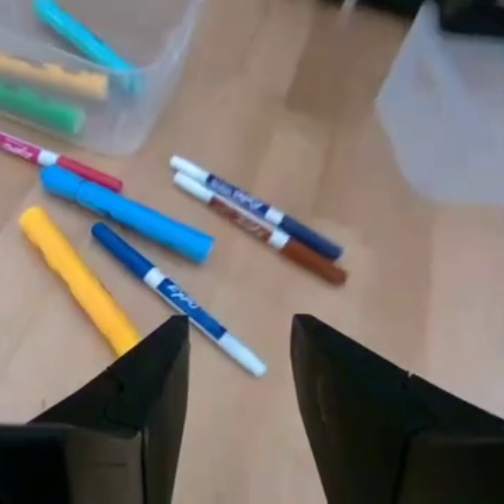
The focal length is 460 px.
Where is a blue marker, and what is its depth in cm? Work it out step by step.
Pixel: (140, 266)
Endpoints: (93, 227), (264, 371)
Size in the image = sqrt((264 - 93)**2 + (371 - 227)**2) = 224 px
Actual size ~ 13.7 cm
Distance = focal length * actual size / size in the image = 460 * 13.7 / 224 = 28.1 cm
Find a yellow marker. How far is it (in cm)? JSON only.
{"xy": [84, 83], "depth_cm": 27.4}
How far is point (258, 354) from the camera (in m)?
0.274
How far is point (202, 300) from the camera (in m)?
0.285
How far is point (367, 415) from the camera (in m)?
0.067
